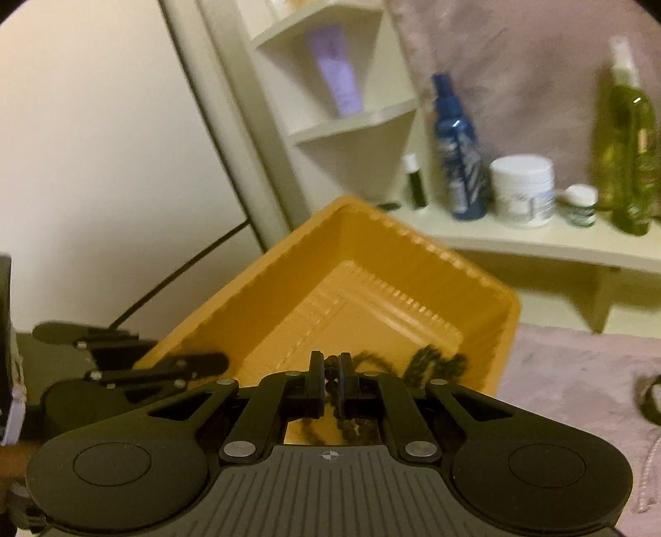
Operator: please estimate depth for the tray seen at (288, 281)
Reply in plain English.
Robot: Maybe 10.7 inches.
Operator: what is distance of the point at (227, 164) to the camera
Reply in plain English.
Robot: About 19.6 inches from the camera.
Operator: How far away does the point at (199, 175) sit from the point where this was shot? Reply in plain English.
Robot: Depth: 18.3 inches.
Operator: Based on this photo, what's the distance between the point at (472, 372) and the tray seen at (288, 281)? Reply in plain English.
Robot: Around 7.0 inches.
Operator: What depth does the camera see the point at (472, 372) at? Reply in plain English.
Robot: The point at (472, 372) sits about 9.2 inches away.
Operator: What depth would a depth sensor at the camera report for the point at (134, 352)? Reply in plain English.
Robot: Maybe 7.0 inches.
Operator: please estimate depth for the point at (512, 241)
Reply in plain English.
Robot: The camera is 9.6 inches from the point at (512, 241).
